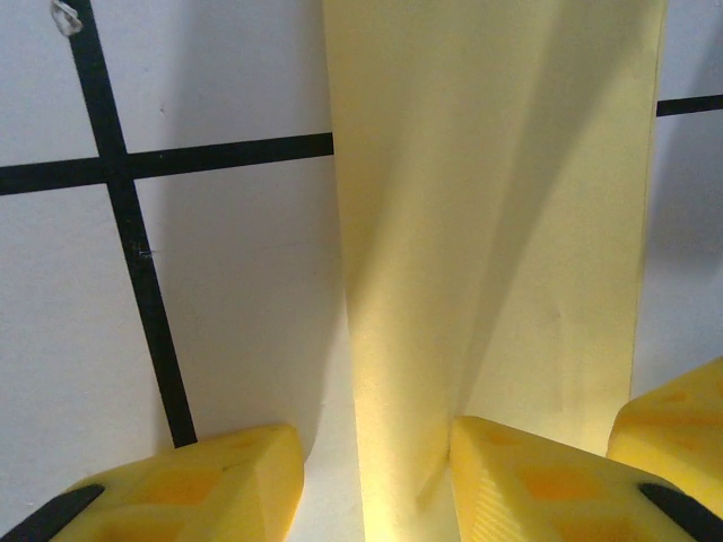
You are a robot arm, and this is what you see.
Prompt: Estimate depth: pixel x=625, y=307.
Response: 12.6 cm

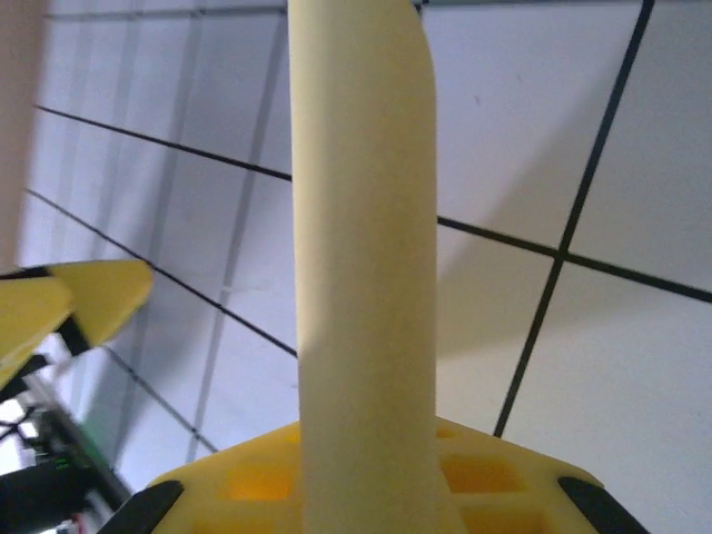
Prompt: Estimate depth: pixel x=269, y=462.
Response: 7.0 cm

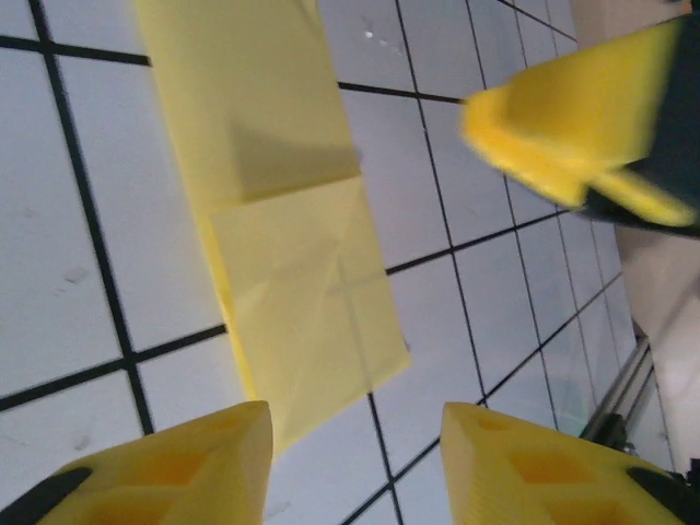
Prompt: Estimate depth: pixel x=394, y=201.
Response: 24.2 cm

